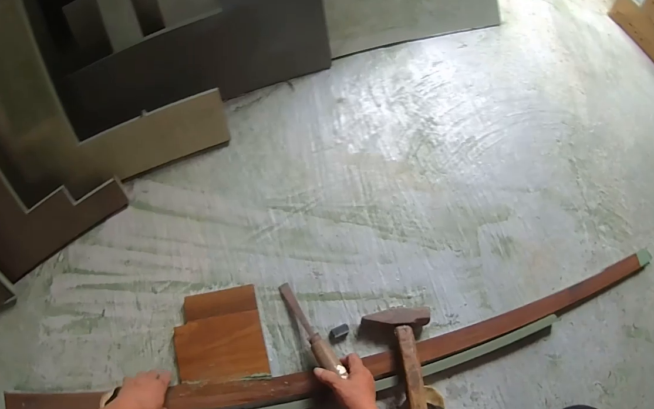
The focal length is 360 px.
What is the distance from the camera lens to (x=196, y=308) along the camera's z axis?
62.5 centimetres

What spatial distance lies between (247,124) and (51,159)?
46.9cm

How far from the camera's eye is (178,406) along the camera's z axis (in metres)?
0.53

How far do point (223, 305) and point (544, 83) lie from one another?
3.765 feet

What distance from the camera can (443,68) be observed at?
3.144 feet

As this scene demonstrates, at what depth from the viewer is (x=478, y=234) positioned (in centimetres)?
73.6

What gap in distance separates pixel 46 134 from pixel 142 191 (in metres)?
0.27

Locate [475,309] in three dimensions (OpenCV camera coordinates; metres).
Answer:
(0.300, 0.206, 0.662)

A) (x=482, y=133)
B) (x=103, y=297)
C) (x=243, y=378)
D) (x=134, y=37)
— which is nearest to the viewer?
(x=243, y=378)

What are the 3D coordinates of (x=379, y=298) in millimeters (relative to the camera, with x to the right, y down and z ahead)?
(100, 176, 664)

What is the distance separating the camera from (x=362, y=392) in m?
0.49

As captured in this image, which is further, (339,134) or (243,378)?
(339,134)

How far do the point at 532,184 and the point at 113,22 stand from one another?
3.629ft

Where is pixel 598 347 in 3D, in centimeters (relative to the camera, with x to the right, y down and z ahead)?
(66.0, 32.9, 63.4)

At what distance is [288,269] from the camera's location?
2.220 feet

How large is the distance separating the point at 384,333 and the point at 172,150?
57.3 centimetres

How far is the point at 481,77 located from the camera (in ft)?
3.16

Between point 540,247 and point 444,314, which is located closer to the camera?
point 444,314

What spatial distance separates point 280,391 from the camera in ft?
1.85

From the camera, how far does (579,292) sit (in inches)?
26.17

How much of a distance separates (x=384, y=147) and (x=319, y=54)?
29.1cm

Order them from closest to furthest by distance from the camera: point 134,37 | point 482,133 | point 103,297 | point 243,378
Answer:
point 243,378
point 103,297
point 134,37
point 482,133

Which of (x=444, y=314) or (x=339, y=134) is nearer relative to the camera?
(x=444, y=314)
